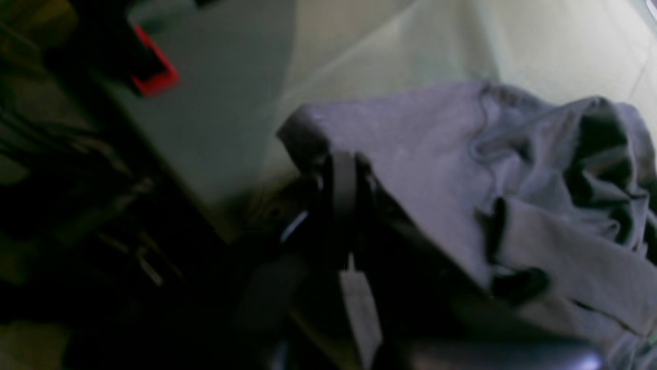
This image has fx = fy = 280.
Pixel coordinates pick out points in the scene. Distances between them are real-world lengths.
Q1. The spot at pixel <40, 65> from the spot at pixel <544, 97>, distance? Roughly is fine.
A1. 1377 millimetres.

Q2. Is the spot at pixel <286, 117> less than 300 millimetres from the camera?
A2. Yes.

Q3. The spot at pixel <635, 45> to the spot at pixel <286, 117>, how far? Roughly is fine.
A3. 443 millimetres.

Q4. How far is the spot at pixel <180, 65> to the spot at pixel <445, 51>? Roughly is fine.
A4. 243 millimetres.

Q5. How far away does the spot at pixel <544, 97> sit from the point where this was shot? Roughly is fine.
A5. 284 millimetres.

